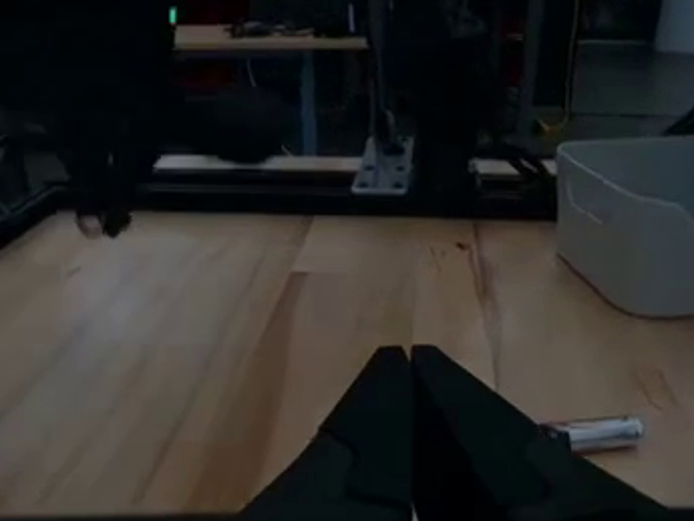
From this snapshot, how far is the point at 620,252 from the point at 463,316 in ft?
0.352

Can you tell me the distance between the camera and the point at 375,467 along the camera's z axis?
0.212 feet

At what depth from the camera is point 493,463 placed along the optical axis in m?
0.066

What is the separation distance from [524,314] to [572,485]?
37.4cm

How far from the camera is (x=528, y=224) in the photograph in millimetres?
563

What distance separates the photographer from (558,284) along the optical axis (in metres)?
0.458

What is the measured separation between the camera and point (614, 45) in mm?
5005

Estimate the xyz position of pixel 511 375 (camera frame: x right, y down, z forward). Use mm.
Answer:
(92, 64, 362)

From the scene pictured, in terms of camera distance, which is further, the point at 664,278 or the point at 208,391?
the point at 664,278

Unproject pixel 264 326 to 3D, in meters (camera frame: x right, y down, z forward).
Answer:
(-0.052, 0.042, 0.413)

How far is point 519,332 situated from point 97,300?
0.934 feet

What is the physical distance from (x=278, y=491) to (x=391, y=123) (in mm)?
678

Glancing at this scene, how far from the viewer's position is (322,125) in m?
2.967

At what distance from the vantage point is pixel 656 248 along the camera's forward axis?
15.43 inches

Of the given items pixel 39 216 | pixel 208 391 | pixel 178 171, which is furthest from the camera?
pixel 178 171

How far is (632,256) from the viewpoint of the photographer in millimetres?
402

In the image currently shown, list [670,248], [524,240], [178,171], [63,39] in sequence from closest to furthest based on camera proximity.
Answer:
[63,39], [670,248], [524,240], [178,171]

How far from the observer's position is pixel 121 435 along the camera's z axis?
0.322 meters

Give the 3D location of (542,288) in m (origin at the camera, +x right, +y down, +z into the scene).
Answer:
(0.136, 0.020, 0.455)

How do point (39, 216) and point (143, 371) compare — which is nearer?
point (143, 371)

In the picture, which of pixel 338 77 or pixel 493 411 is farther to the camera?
pixel 338 77

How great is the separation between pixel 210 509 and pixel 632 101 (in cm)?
402.5

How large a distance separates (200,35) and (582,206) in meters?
2.579
